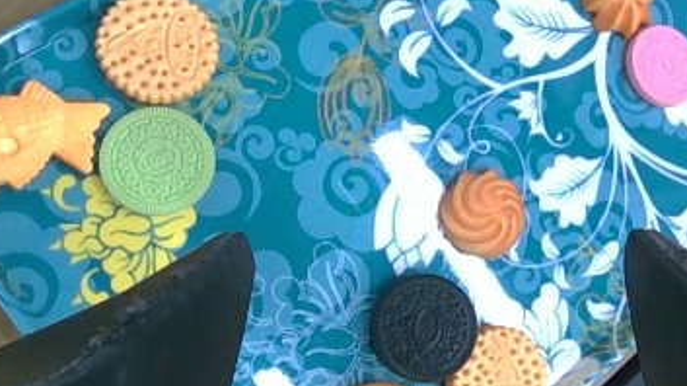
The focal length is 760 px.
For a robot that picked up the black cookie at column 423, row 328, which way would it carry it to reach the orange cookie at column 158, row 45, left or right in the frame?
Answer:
left
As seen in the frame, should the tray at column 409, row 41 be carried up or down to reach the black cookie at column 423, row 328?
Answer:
down
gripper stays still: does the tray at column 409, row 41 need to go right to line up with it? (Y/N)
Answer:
Y
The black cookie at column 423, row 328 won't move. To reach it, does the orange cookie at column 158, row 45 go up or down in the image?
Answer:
down
